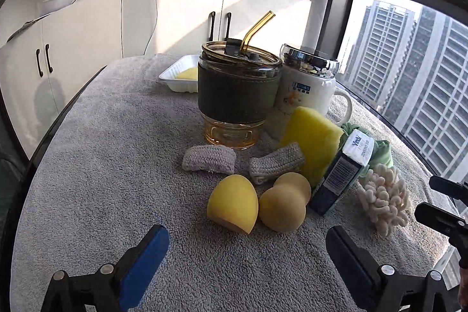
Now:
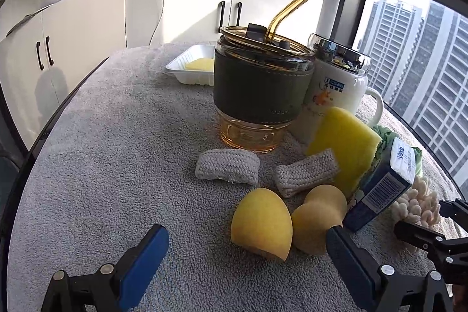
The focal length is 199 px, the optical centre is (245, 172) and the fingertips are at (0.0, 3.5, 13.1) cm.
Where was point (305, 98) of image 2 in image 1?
[275, 100]
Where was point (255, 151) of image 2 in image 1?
[235, 147]
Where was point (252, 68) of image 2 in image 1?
[227, 78]
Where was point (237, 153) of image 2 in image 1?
[216, 148]
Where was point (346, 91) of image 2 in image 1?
[313, 92]
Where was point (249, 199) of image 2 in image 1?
[223, 184]
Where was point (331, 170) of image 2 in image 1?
[296, 160]
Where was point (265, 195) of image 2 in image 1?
[236, 180]
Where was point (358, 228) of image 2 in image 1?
[323, 211]
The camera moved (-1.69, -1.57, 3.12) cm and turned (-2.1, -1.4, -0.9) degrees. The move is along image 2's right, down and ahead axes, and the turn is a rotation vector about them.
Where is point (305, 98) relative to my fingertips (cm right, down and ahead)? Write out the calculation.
Match in image 1: (275, 100)
Lens distortion: too large to triangulate
Depth ≈ 19.0 cm
Right of the camera ≈ 6.2 cm
Down from the camera ≈ -7.7 cm
From the fingertips = (right, down, depth) - fingertips = (6.2, -7.7, 19.0) - (0.0, 3.5, 13.1) = (6.2, -11.2, 5.9) cm
Between the fingers? no
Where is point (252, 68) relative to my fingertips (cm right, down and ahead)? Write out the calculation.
Match in image 1: (227, 78)
Lens distortion: too large to triangulate
Depth ≈ 12.8 cm
Right of the camera ≈ 0.5 cm
Down from the camera ≈ -7.4 cm
From the fingertips = (right, down, depth) - fingertips = (0.5, -7.4, 12.8) - (0.0, 3.5, 13.1) = (0.5, -10.9, -0.3) cm
Between the fingers? no
